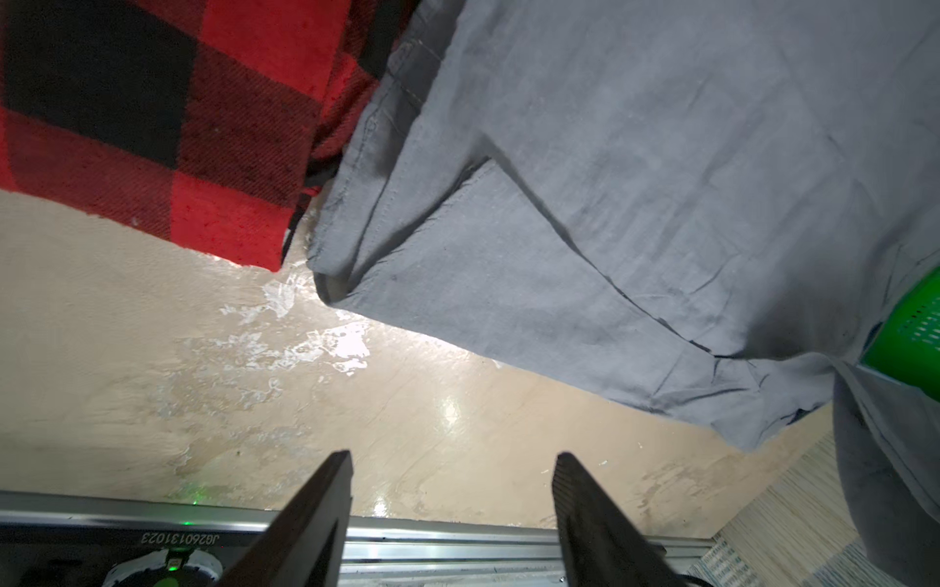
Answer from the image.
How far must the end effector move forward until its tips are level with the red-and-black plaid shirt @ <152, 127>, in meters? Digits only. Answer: 0.051
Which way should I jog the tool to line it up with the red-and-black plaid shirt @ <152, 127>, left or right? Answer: left
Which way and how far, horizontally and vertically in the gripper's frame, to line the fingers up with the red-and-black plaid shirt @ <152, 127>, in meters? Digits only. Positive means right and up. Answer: [-0.091, 0.082]
